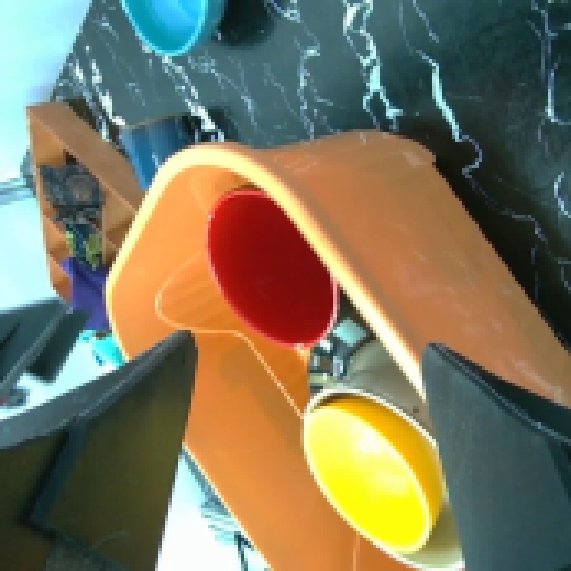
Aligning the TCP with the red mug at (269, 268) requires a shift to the left.
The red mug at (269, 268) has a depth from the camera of 0.332 meters.
